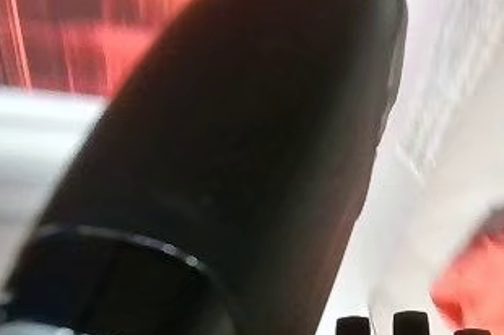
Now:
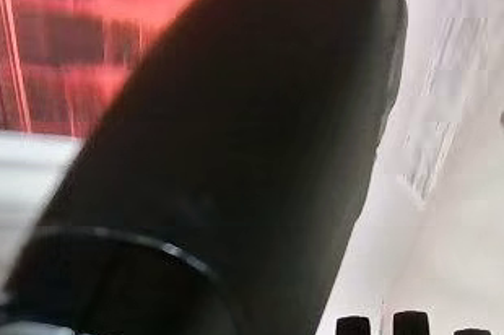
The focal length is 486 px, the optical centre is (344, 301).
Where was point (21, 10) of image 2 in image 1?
out of view
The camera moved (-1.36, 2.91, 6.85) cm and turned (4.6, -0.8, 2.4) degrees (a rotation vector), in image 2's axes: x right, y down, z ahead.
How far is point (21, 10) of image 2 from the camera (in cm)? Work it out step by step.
Match in image 1: out of view, so can't triangulate
Estimated depth ≈ 124.2 cm
